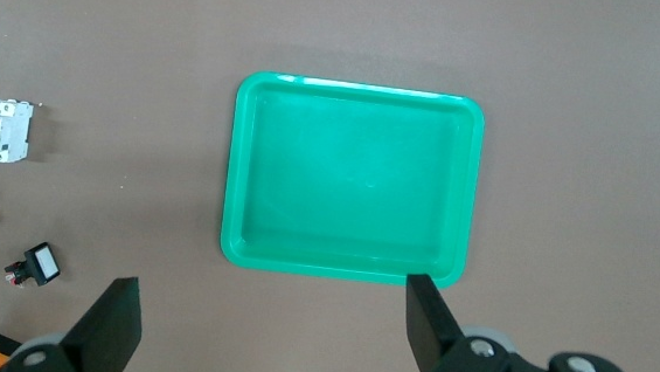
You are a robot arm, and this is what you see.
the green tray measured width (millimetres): 333
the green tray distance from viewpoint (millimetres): 629
